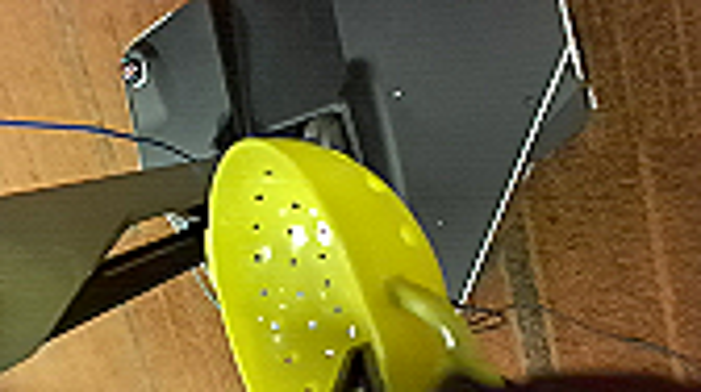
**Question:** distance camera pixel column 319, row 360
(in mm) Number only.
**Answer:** 192

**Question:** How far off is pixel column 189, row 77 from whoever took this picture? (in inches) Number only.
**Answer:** 22.7

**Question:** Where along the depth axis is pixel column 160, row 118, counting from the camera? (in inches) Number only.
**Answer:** 24.3

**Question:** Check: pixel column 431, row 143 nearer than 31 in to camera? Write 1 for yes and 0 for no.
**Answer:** 1

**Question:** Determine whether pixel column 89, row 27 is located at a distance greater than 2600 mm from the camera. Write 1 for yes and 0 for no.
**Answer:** 0

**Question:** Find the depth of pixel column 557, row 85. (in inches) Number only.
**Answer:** 14.0

